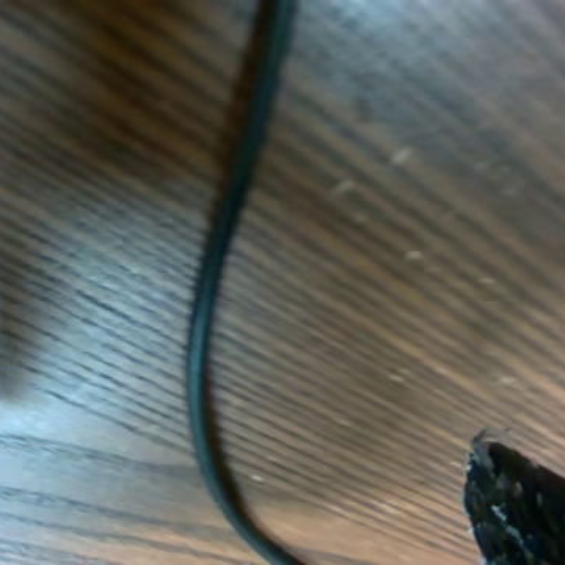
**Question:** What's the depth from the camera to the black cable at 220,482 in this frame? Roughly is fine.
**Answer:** 122 mm

